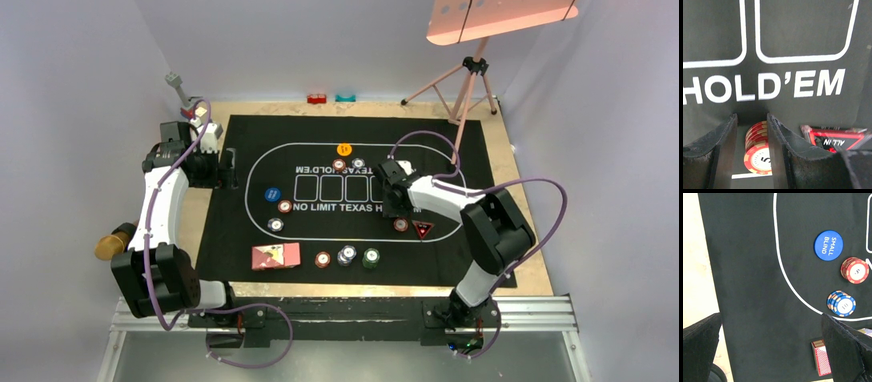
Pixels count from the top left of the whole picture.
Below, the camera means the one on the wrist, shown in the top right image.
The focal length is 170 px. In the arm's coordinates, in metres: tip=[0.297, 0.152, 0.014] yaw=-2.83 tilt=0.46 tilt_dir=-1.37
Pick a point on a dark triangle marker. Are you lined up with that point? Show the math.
Dark triangle marker: at (836, 139)
Spot straight below the gripper: (749, 123)
Error right in the image ≈ 0.083 m
Error up in the image ≈ -0.018 m
Image right, in the arm's axes = (cos(yaw), sin(yaw)) = (cos(-2.83), sin(-2.83)) = (-0.952, -0.307)
Image up, in the arm's axes = (-sin(yaw), cos(yaw)) = (0.307, -0.952)
Move = error right * image right + error up * image up = 0.083 * (-0.952, -0.307) + (-0.018) * (0.307, -0.952) = (-0.085, -0.008) m
Target = tip + move = (0.297, 0.152) + (-0.085, -0.008) = (0.212, 0.144) m
Distance to move = sqrt((-0.085)^2 + (-0.008)^2) = 0.085 m
Lined up (within 0.02 m)? 0.085 >= 0.02, so no
